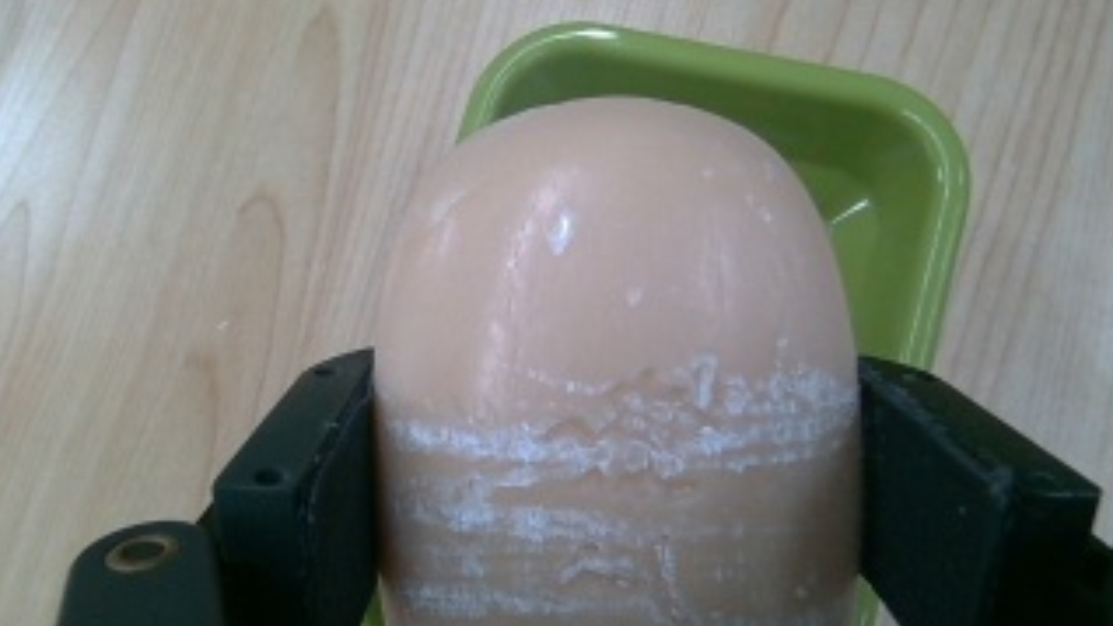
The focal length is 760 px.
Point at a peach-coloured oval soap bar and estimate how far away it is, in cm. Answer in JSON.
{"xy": [621, 424], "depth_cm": 7.1}
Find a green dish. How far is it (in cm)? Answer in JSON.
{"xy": [866, 141], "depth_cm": 14.2}
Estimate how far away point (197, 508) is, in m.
0.178
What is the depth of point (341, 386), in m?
0.085
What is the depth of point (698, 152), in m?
0.077
